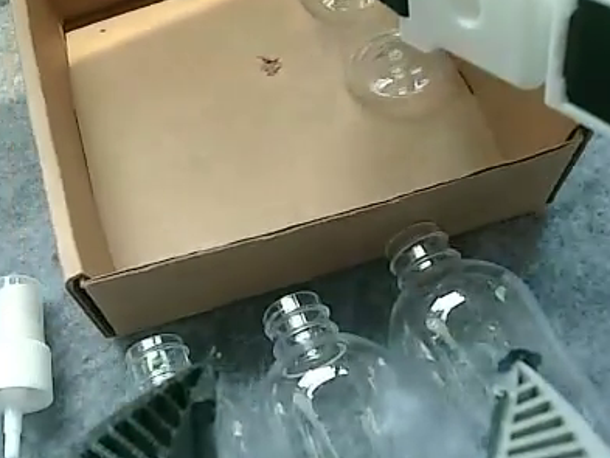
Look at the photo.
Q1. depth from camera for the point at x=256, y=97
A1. That's 10.5 inches.

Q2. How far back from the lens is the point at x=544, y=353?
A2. Estimated at 8.5 inches.

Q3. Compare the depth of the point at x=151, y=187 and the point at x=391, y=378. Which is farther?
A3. The point at x=151, y=187 lies farther out.

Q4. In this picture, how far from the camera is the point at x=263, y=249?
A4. 7.7 inches.

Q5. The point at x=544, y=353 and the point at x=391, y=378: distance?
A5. approx 1.8 inches

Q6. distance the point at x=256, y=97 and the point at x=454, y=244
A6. My estimate is 3.6 inches.

